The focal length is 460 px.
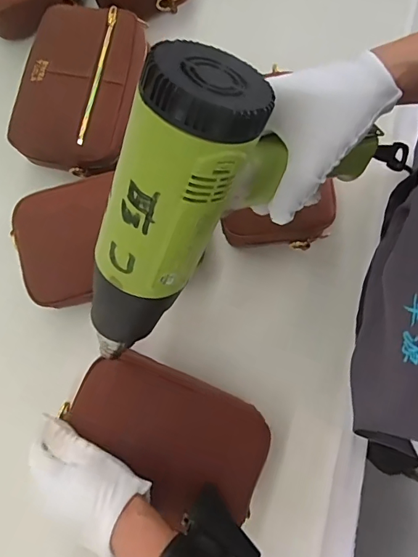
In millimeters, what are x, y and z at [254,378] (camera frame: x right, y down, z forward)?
(51, 109, 522)

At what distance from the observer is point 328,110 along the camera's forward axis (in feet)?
0.899

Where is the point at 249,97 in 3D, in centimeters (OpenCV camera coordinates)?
(2.1, -9.2, 22.5)

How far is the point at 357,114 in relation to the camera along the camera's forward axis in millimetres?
274

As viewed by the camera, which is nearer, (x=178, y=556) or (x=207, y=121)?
(x=207, y=121)

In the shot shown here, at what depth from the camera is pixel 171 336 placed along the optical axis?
514mm

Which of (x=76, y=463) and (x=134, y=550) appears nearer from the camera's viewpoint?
(x=134, y=550)

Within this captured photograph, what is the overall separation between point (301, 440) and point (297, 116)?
1.182 feet

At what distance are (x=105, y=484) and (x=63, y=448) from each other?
0.055m

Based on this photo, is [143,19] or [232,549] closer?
[232,549]

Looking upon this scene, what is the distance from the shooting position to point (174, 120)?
212 millimetres

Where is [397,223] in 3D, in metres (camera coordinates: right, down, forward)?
(0.197, -0.058, 0.471)

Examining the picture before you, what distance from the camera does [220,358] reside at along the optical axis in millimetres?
522

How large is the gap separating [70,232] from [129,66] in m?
0.195

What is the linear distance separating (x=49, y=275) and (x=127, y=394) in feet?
0.482

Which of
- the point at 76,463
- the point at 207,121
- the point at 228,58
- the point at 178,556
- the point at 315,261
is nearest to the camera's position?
the point at 207,121

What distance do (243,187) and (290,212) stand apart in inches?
1.71

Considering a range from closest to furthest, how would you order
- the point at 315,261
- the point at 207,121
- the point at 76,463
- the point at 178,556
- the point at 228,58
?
the point at 207,121 < the point at 228,58 < the point at 178,556 < the point at 76,463 < the point at 315,261

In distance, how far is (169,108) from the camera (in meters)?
0.209

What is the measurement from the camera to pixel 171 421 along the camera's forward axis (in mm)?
447

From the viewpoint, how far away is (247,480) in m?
0.441

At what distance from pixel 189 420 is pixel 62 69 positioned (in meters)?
0.393

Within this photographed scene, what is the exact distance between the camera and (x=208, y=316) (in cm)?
52.2
